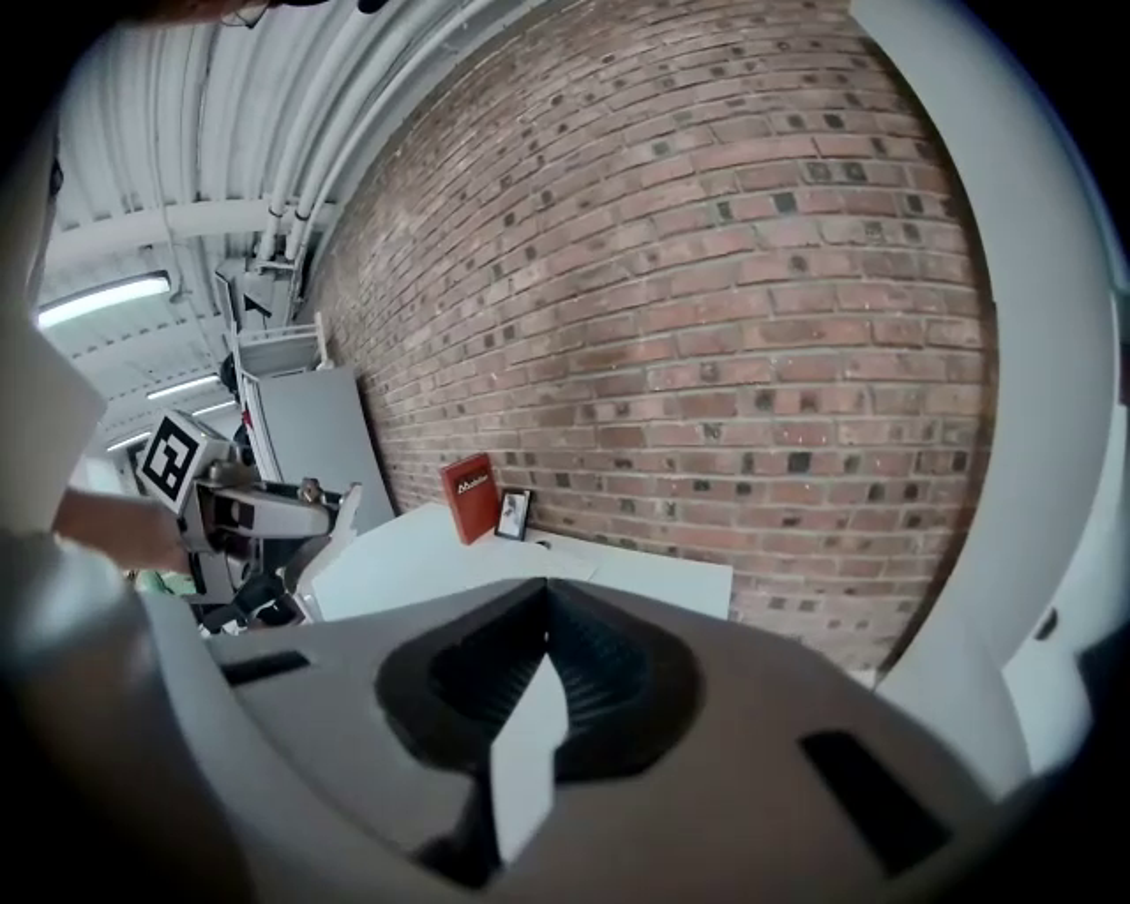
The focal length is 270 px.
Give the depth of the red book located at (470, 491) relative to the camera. 780 millimeters.
